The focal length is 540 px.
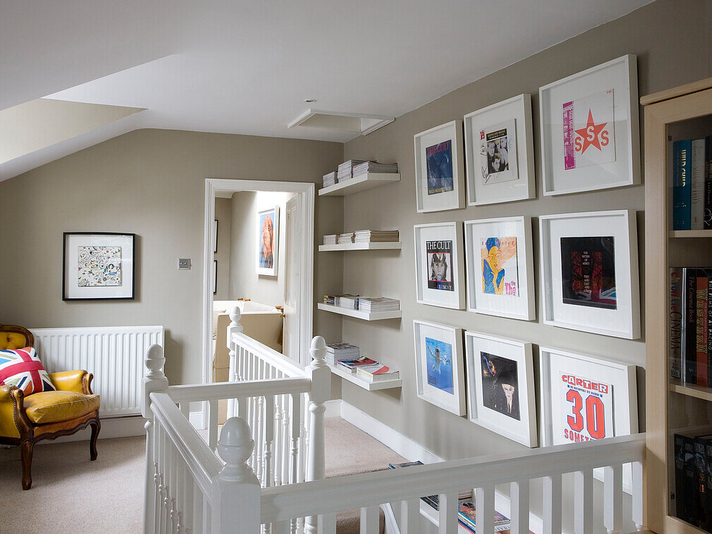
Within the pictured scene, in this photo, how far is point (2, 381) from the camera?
11.8 feet

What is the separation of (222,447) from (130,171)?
12.5 ft

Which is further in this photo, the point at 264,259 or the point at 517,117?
the point at 264,259

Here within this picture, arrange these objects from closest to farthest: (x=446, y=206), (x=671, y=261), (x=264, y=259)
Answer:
(x=671, y=261)
(x=446, y=206)
(x=264, y=259)

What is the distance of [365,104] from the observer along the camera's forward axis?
3.72 m

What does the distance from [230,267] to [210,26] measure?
6836 mm

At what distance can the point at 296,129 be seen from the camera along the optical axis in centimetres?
446

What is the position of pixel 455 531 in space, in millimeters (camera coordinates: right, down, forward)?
(247, 655, 1352)

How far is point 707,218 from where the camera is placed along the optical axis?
1452 millimetres

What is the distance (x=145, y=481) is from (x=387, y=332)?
2.43 meters

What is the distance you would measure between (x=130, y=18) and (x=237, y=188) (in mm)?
2616

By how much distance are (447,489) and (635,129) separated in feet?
5.41

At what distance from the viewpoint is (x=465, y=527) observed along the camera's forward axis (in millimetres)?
2220

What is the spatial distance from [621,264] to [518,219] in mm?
627

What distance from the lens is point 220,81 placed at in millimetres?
3160

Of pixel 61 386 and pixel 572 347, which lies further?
pixel 61 386

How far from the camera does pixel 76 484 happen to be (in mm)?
3429

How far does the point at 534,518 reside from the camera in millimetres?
2766

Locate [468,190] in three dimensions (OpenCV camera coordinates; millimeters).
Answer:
(654, -447, 3182)

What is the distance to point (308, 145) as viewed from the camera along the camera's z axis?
491cm

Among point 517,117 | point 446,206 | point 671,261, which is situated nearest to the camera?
point 671,261

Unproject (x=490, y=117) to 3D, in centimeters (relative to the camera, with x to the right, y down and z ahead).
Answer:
(73, -82, 299)

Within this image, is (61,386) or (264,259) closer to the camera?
(61,386)
